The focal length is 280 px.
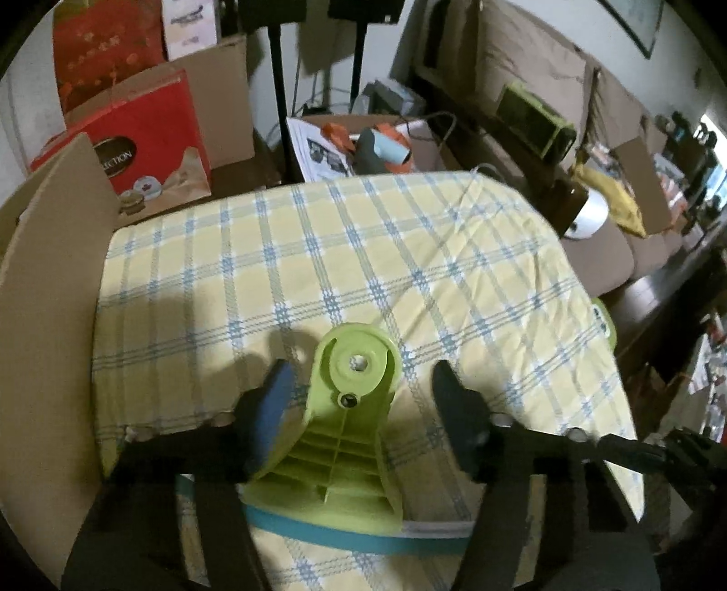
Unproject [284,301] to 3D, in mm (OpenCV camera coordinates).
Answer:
(-45, 6, 161)

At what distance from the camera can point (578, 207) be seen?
13.19 inches

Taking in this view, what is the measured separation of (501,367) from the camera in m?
0.153

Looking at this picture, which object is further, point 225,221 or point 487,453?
point 225,221

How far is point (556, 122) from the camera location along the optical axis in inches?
11.63

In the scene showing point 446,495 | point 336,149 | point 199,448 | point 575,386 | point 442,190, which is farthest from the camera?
point 336,149

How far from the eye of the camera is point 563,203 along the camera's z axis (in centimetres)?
33.2

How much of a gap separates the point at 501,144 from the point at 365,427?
1.658 feet

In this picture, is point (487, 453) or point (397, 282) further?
point (397, 282)

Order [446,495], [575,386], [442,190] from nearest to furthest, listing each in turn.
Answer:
[446,495] → [575,386] → [442,190]

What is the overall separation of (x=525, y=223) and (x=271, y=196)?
8.88 inches

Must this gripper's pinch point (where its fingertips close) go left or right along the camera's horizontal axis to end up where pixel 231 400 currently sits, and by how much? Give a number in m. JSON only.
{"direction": "left", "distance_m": 0.068}

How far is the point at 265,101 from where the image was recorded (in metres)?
0.697

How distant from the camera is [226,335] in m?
0.146

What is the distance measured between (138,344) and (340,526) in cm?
15.5

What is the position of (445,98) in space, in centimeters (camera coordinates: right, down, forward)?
(21.2, -49.2, 56.4)

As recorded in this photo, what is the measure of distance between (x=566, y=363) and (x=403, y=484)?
14.1 centimetres

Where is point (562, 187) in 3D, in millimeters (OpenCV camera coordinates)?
(306, -159, 324)

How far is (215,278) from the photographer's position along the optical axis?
16.3cm

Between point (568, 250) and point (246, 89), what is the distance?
2.388ft

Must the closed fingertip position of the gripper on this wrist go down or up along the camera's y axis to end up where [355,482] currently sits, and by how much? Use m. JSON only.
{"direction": "down", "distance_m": 0.053}

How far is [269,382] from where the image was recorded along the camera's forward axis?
9.2 cm

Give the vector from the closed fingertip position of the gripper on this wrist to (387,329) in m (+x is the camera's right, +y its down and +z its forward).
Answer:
(0.015, -0.013, 0.028)

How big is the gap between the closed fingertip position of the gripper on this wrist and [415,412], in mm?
41

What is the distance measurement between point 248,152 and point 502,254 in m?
0.529

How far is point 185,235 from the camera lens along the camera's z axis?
0.177m

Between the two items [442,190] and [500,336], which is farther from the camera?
[442,190]
